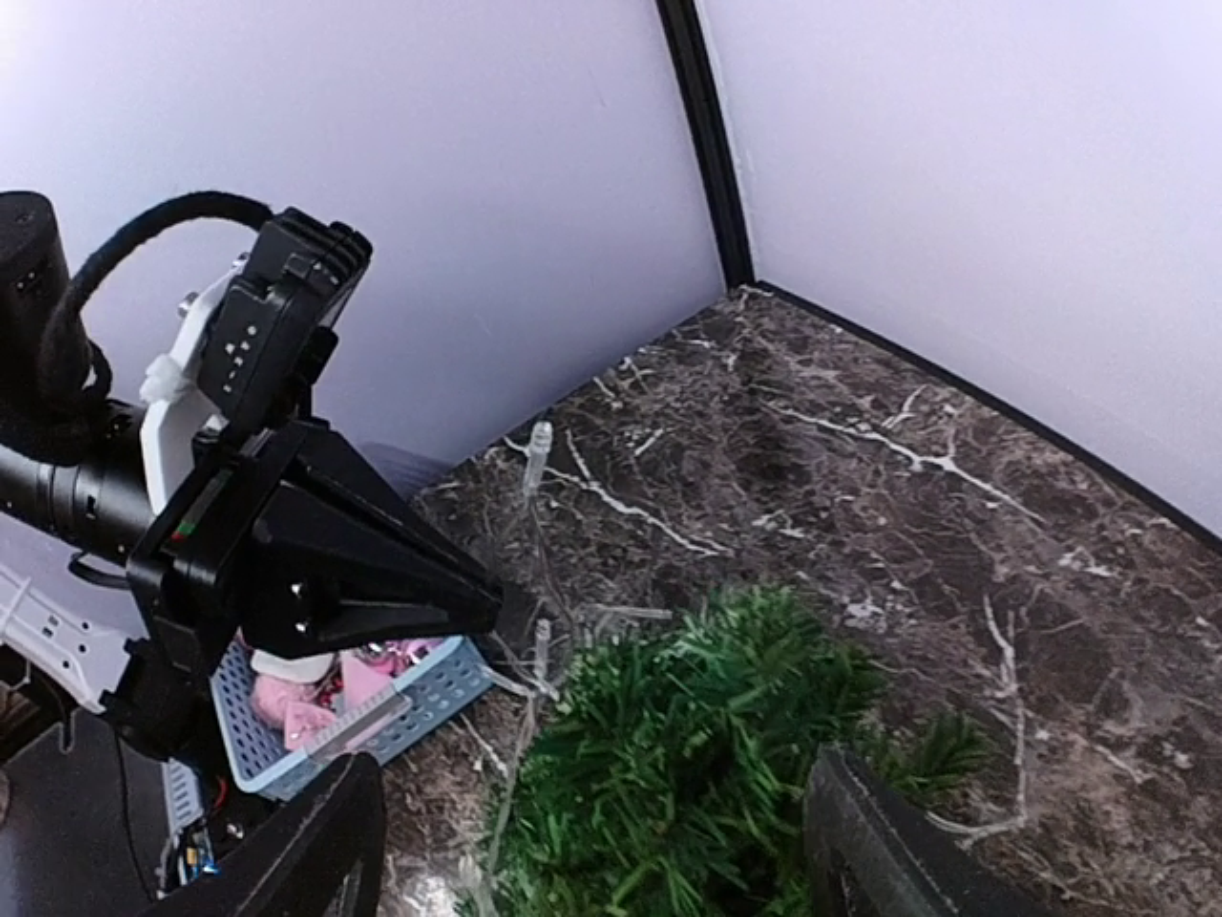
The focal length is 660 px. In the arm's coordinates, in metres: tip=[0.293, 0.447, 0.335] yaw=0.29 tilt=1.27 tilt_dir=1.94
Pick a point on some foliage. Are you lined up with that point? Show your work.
Foliage: pixel (663, 778)
Where the gripper would land if lowered vertically: (644, 844)
Gap right in the picture ≈ 0.005 m
Gap up in the picture ≈ 0.013 m
Picture right, in the arm's axes = (cos(yaw), sin(yaw)) = (cos(0.29), sin(0.29)) = (0.958, 0.286)
Picture up, in the arm's axes = (-sin(yaw), cos(yaw)) = (-0.286, 0.958)
Move = gap right * picture right + gap up * picture up = 0.005 * (0.958, 0.286) + 0.013 * (-0.286, 0.958) = (0.001, 0.014) m
Goal = tip + move = (0.293, 0.447) + (0.001, 0.014) = (0.294, 0.461) m
Distance to move = sqrt(0.001^2 + 0.014^2) = 0.014 m
Lined up (within 0.02 m)? 0.014 < 0.02, so yes
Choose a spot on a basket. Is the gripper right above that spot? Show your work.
Basket: pixel (447, 679)
Where the gripper would land if lowered vertically: (644, 844)
Gap right in the picture ≈ -0.183 m
Gap up in the picture ≈ 0.181 m
Picture right, in the arm's axes = (cos(yaw), sin(yaw)) = (cos(0.29), sin(0.29)) = (0.958, 0.286)
Picture up, in the arm's axes = (-sin(yaw), cos(yaw)) = (-0.286, 0.958)
Move = gap right * picture right + gap up * picture up = -0.183 * (0.958, 0.286) + 0.181 * (-0.286, 0.958) = (-0.227, 0.121) m
Goal = tip + move = (0.293, 0.447) + (-0.227, 0.121) = (0.066, 0.568) m
Distance to move = sqrt((-0.227)^2 + 0.121^2) = 0.257 m
Lined up (within 0.02 m)? 0.257 >= 0.02, so no
